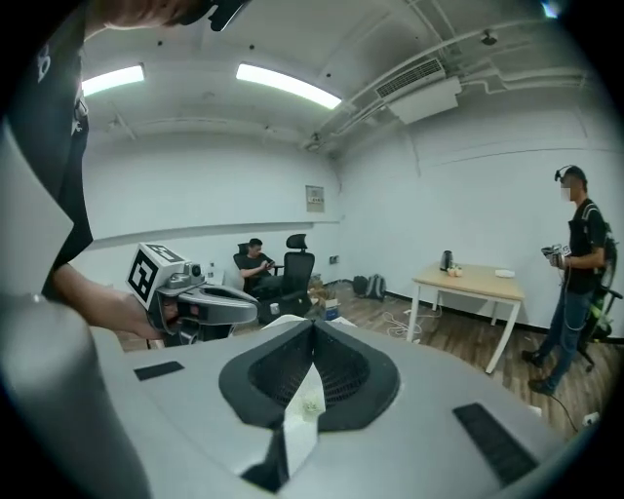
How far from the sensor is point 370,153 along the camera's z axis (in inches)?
96.58

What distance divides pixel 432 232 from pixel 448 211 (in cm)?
36.9

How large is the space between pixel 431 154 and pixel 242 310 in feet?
9.046

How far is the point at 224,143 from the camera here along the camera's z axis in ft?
6.565

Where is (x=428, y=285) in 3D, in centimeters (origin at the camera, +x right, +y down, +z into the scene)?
(104.2, 32.7, 112.2)

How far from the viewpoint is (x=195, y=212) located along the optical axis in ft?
6.250

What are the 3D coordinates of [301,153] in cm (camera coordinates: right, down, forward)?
(-24.2, -199.8, 277.1)

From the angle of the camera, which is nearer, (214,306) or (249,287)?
(214,306)

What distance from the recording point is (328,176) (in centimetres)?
312.7

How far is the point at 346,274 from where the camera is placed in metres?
3.347

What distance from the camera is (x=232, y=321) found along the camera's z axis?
16.6cm

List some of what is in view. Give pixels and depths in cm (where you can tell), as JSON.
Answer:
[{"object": "seated person", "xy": [256, 260], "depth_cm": 214.9}, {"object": "kettle", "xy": [446, 260], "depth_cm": 128.9}, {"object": "plain wooden table", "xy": [469, 284]}]

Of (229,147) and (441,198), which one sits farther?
(229,147)

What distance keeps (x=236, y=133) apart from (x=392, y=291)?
4027mm

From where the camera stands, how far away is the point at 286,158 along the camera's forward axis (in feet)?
8.567

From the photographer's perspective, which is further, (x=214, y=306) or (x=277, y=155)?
(x=277, y=155)

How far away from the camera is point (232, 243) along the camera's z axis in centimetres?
229.3

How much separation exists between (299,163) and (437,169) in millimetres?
2438
